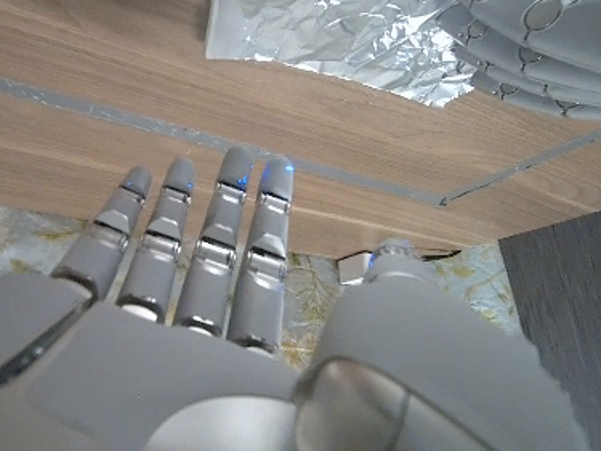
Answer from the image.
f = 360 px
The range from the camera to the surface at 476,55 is 23.4 cm.
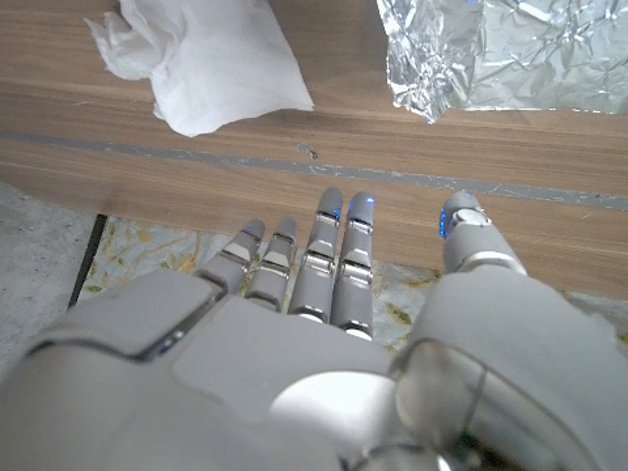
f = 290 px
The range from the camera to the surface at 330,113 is 23.4 cm.
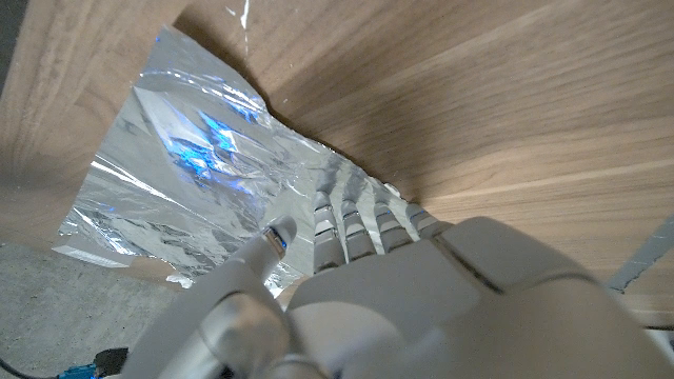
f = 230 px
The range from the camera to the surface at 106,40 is 12.1 cm.
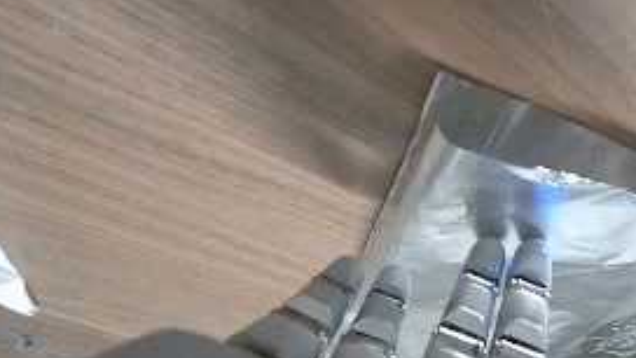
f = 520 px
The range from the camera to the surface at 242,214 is 27.1 cm.
